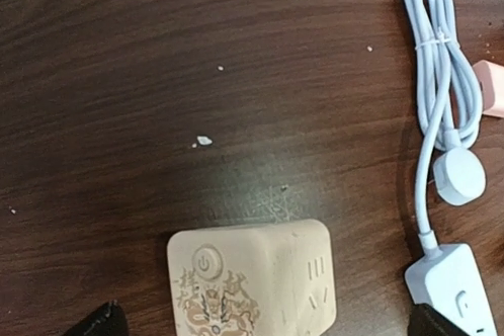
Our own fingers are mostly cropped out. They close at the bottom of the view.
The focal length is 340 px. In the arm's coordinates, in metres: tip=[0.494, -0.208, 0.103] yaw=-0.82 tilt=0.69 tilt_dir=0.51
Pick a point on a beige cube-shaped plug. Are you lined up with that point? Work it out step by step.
Beige cube-shaped plug: pixel (253, 295)
Where the gripper would land if it went straight down: (255, 310)
Error right in the image ≈ 0.000 m
Error up in the image ≈ 0.006 m
Image right, in the arm's axes = (cos(yaw), sin(yaw)) = (cos(-0.82), sin(-0.82)) = (0.682, -0.731)
Image up, in the arm's axes = (-sin(yaw), cos(yaw)) = (0.731, 0.682)
Move = error right × image right + error up × image up = 0.000 × (0.682, -0.731) + 0.006 × (0.731, 0.682) = (0.004, 0.004) m
New position = tip + move = (0.494, -0.208) + (0.004, 0.004) = (0.498, -0.204) m
Distance to move = √(0.004² + 0.004²) = 0.006 m
Lined up (within 0.02 m)? 0.006 < 0.02, so yes
